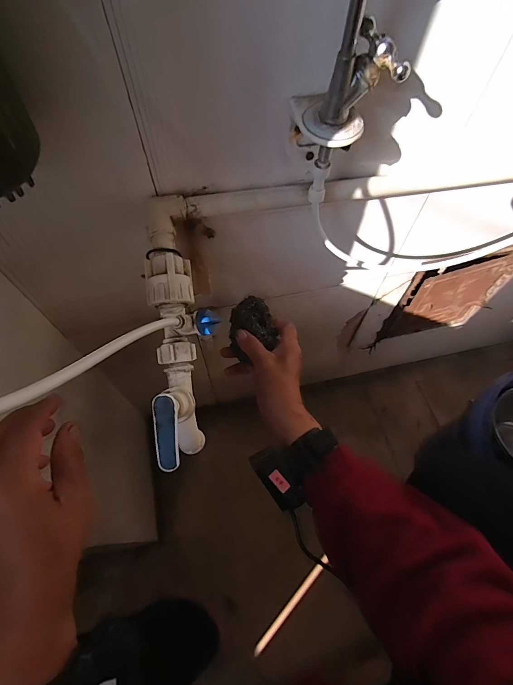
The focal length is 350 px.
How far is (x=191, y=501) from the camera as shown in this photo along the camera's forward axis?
2.452 ft

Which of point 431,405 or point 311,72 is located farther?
point 431,405

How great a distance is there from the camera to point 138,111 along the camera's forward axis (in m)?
0.27

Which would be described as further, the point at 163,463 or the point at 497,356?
the point at 497,356

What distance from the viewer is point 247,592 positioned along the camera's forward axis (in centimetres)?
68.4

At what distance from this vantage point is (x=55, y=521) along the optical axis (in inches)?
9.11

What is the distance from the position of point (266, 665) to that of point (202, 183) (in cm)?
77.7

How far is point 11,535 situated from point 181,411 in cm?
12.6

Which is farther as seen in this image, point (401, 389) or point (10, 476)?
point (401, 389)

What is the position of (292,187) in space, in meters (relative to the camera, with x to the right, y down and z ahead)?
(0.035, -0.153, 0.350)

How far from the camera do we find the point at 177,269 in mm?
311

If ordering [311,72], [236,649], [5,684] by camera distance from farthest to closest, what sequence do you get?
[236,649] > [311,72] > [5,684]

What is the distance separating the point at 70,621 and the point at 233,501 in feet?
1.82

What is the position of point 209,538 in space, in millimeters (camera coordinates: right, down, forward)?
(-97, 400, 723)

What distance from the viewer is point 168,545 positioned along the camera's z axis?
0.70 metres

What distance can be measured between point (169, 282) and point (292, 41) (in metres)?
0.20

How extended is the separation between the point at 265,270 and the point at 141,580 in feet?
2.01

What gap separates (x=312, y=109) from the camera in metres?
0.27

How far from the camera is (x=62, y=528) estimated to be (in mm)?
233

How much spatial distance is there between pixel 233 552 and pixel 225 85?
76.4 cm

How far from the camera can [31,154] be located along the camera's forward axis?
22.5cm

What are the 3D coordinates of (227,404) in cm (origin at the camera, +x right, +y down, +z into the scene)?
(-6.7, 14.2, 81.3)

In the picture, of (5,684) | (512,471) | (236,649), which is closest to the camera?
(5,684)
